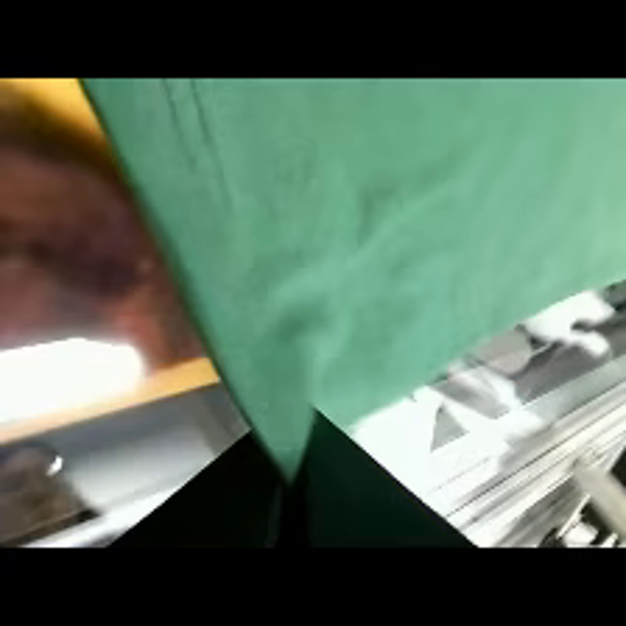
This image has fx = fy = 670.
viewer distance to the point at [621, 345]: 46.7 cm
